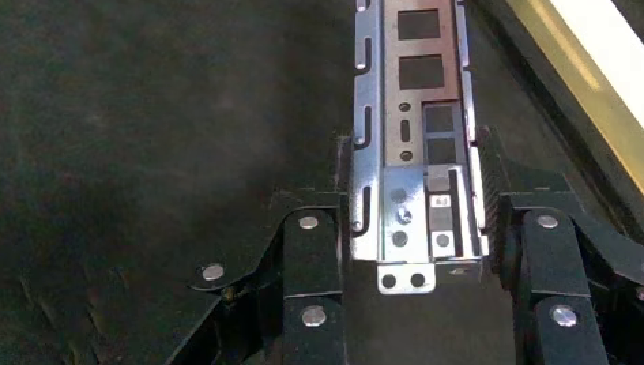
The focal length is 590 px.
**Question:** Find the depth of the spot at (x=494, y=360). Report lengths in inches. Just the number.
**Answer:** 9.8

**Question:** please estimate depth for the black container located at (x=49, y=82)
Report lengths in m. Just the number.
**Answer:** 0.227

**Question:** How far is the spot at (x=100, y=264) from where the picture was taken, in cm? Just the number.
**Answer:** 20.7

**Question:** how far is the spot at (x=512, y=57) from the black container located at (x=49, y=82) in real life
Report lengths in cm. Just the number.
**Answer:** 24.5

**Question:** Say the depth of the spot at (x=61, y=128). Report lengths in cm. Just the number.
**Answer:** 22.2

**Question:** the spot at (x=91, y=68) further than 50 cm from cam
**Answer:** No

